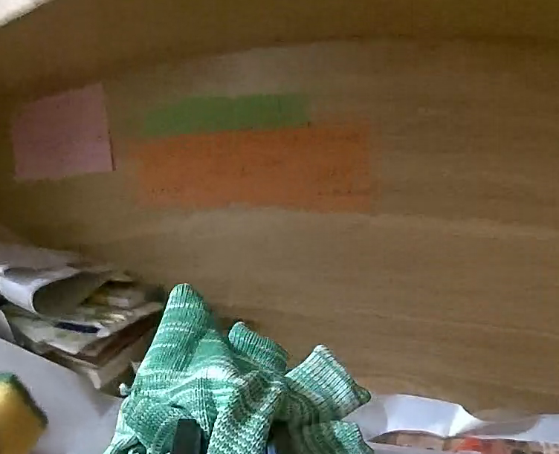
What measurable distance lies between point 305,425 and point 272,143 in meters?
0.261

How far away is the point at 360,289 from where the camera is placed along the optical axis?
35.4 centimetres

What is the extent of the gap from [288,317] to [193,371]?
260 millimetres

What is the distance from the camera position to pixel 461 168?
12.01 inches

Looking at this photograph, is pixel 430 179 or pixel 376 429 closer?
pixel 430 179

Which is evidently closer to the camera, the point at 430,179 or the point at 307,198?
the point at 430,179

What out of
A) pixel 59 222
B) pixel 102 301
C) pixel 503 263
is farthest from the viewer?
pixel 59 222

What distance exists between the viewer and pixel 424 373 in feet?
1.144

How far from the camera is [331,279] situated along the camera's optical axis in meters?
0.361

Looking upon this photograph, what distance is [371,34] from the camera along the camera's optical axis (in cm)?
29.9

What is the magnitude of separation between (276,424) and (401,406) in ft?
0.920

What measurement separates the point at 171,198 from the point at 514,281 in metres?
0.289

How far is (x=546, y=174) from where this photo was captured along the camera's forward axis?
282 mm

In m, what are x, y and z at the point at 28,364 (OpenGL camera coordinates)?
(-0.198, -0.102, -0.311)

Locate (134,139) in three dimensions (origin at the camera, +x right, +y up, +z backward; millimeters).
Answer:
(-126, 82, -393)

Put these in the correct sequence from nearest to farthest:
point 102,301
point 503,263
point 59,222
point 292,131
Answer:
1. point 503,263
2. point 292,131
3. point 102,301
4. point 59,222

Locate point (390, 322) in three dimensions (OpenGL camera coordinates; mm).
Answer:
(89, -72, -351)

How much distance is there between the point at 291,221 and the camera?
362mm

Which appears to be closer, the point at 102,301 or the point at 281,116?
the point at 281,116

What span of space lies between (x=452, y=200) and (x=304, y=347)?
0.176 meters

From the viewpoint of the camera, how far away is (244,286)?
39.1 centimetres

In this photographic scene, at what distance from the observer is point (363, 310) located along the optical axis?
35.7 centimetres

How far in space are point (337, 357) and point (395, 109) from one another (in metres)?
0.205
